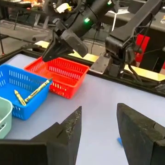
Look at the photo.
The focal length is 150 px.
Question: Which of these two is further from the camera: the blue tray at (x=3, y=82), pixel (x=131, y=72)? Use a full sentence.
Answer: Measured from the camera, the farther of the blue tray at (x=3, y=82) and pixel (x=131, y=72) is pixel (x=131, y=72).

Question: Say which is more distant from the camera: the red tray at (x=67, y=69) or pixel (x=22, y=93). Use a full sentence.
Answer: When the red tray at (x=67, y=69) and pixel (x=22, y=93) are compared by camera distance, the farther is the red tray at (x=67, y=69).

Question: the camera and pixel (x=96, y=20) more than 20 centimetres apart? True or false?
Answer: true

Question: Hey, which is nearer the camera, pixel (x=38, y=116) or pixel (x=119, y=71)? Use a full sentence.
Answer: In the comparison between pixel (x=38, y=116) and pixel (x=119, y=71), the closer to the camera is pixel (x=38, y=116).

